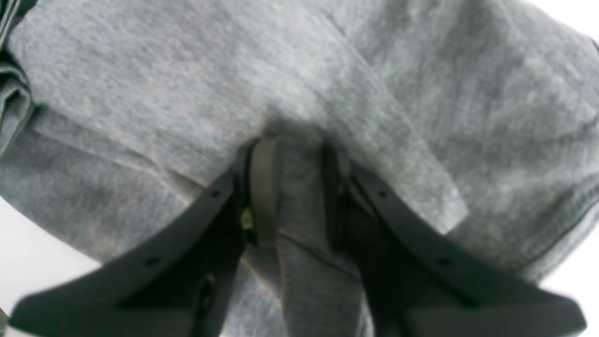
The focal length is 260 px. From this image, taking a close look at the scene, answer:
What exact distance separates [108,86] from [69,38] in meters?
0.03

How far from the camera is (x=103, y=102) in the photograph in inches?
4.38

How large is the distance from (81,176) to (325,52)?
13.1 centimetres

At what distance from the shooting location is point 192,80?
0.356ft

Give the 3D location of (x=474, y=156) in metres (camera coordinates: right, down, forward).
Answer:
(0.072, -0.005, 0.106)

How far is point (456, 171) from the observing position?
108 mm

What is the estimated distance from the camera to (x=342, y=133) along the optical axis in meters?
0.10

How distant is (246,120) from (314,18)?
5.4 centimetres

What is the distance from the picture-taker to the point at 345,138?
0.10 metres

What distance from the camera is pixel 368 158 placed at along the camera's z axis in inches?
4.10

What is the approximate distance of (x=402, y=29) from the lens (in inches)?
4.41

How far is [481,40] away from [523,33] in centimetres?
1.6

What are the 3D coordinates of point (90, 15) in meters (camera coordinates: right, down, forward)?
(-0.089, -0.065, 0.107)

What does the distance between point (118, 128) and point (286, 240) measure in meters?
0.09

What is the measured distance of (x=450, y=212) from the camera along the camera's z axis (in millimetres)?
107

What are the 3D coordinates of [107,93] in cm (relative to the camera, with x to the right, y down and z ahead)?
(-8.4, -3.3, 11.0)

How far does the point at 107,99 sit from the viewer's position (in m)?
0.11

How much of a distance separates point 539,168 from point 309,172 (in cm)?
9.9
